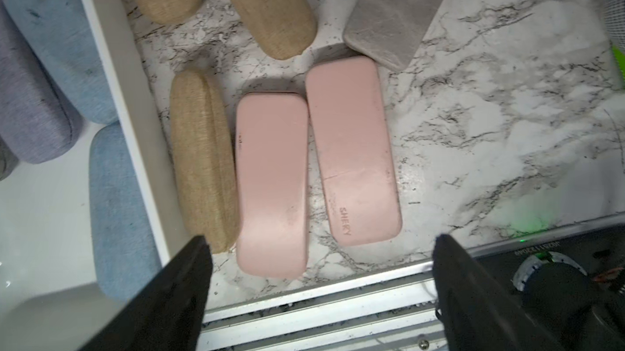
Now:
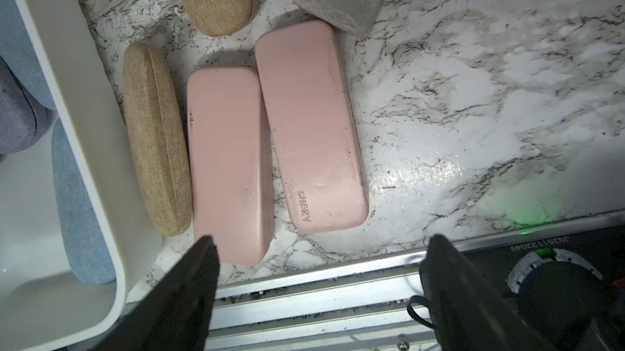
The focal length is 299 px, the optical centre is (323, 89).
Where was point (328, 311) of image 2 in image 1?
[353, 318]
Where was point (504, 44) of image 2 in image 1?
[512, 82]
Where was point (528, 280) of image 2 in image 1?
[532, 279]
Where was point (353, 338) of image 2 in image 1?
[378, 341]
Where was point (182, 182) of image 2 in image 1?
[232, 201]
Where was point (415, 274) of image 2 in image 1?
[431, 279]
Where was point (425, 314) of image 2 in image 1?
[441, 313]
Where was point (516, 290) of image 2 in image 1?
[521, 288]
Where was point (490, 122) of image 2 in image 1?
[499, 147]
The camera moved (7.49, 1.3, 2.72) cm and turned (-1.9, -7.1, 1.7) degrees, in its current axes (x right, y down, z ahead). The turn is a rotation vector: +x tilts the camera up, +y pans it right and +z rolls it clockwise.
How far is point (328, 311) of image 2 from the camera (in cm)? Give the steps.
Same point in image 1: (353, 318)
Lens distortion: small, but non-square pixels can throw off triangulation
Depth: about 29.4 cm
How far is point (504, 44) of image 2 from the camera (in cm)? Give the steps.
Same point in image 1: (512, 82)
Lens distortion: small
Corrected for the turn = (512, 82) rotated by (1.9, 7.1, -1.7) degrees = (568, 64)
Shift in x = 568 - 504 = 64 px
Pixels from centre = 568 - 323 = 245 px
Depth = (focal length * move right - pixels from centre * move ahead) / shift = (299 * 7.49 - 245 * 2.72) / 64 = (2239.51 - 666.4) / 64 = 1573.11 / 64 = 24.6 cm
